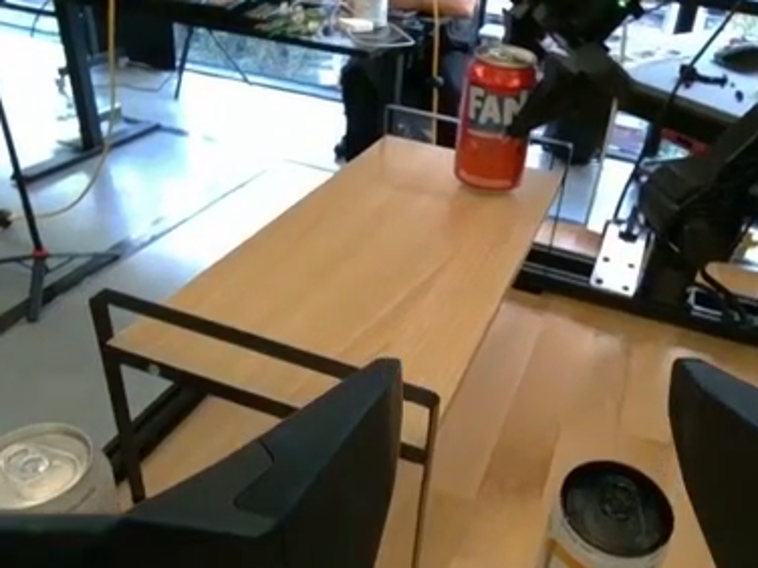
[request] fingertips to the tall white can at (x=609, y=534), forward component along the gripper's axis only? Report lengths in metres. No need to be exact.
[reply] Around 0.14 metres to go.
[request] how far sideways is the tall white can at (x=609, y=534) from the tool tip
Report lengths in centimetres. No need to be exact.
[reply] Close to 5 centimetres right.
